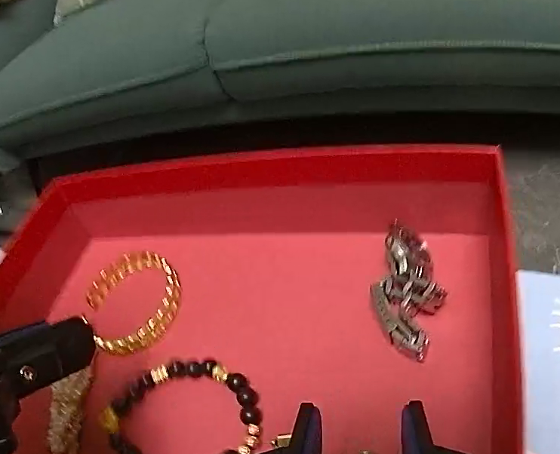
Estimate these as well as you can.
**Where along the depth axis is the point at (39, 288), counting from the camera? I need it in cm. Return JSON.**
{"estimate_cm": 23.6}

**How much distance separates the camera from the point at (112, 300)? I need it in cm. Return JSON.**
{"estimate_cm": 23.4}

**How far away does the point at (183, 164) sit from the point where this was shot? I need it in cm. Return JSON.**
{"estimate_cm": 21.9}

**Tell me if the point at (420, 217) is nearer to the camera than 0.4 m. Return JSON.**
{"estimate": true}

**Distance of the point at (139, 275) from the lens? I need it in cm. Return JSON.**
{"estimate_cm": 24.1}

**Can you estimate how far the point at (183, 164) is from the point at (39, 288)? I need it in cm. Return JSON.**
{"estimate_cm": 11.0}

